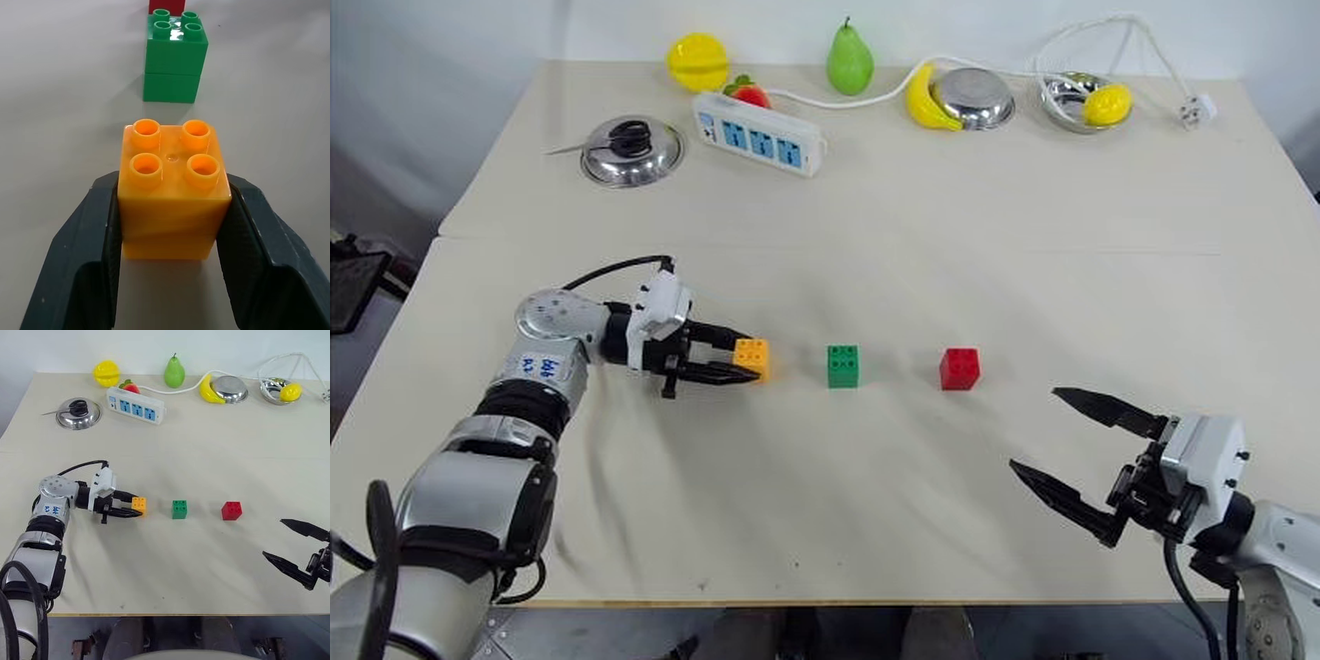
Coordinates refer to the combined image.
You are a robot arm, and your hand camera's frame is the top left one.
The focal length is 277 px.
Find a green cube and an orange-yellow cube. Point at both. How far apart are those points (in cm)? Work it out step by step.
Green cube: pixel (176, 56), depth ~ 14.6 cm
Orange-yellow cube: pixel (173, 191), depth ~ 7.5 cm
Difference across the image ~ 6.4 cm
Depth difference = 14.6 - 7.5 = 7.1 cm
Distance = sqrt(difference across the image**2 + depth difference**2) = sqrt(6.4**2 + 7.1**2) = 9.6 cm
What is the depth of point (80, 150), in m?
0.13
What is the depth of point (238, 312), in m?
0.07
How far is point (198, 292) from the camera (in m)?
0.08
